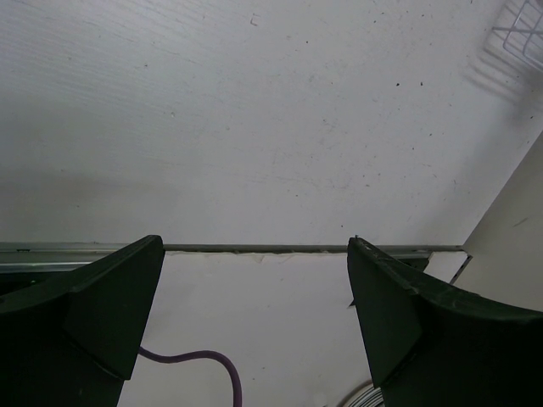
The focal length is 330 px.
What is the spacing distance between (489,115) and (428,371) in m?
0.611

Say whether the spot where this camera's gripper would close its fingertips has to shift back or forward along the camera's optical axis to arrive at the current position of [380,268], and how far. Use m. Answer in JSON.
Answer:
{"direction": "back", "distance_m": 0.044}

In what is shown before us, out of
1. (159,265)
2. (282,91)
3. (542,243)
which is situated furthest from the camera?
(542,243)

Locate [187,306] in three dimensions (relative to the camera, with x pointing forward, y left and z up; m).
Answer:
(0.401, 0.093, -0.121)

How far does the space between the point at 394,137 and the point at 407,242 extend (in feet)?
0.862

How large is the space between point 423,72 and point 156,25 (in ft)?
1.073

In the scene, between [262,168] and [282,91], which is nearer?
[282,91]

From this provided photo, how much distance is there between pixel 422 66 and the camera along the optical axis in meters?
0.404

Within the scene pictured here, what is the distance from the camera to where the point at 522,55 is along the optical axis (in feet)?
1.666

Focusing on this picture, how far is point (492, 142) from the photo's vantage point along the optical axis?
60.2 cm

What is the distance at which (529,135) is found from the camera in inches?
26.26

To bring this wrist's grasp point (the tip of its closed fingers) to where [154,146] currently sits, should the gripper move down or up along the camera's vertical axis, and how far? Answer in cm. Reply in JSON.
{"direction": "up", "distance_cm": 6.8}

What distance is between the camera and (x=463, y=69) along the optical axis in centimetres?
45.1

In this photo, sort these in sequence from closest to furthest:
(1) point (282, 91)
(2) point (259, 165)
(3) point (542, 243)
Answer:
1. (1) point (282, 91)
2. (2) point (259, 165)
3. (3) point (542, 243)

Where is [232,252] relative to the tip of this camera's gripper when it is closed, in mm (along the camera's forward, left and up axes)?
(250, 34, -38)

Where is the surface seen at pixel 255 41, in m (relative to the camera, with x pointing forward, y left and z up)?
(0.283, 0.008, 0.141)

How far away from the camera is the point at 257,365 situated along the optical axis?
0.569m

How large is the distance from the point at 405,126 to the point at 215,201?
0.280m

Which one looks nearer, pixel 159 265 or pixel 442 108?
pixel 159 265

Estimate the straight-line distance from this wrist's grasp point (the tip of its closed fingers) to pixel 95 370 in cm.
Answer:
7.6

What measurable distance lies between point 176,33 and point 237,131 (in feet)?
0.328

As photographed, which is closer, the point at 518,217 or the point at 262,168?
the point at 262,168

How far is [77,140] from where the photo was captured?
251mm

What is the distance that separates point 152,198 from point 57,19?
152mm

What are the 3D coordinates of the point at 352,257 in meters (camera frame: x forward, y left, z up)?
(0.141, -0.037, -0.021)

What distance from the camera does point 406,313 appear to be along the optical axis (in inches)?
3.37

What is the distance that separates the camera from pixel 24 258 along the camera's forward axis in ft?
0.904
